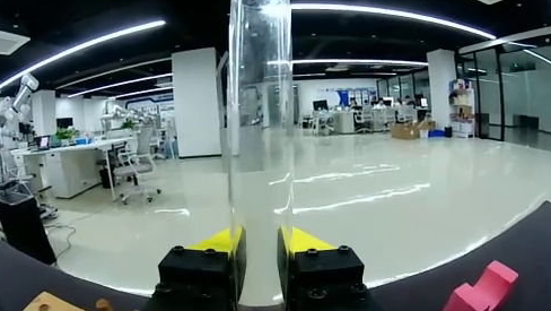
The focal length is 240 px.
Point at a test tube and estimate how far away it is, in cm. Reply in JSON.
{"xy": [259, 106], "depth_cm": 8.4}
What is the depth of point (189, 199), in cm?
261.9
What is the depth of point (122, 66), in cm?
448.1
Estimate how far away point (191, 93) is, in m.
4.70
